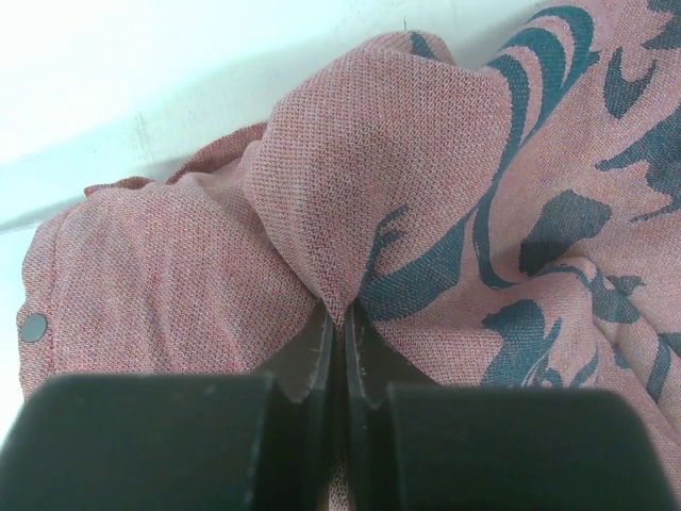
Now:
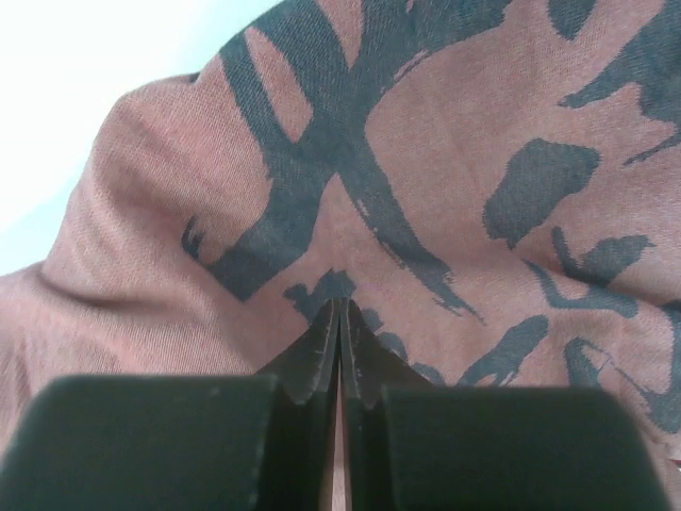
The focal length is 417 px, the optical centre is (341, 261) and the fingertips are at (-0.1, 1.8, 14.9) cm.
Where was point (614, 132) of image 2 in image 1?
[625, 195]
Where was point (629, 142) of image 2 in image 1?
[636, 204]
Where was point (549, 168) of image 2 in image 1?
[570, 215]
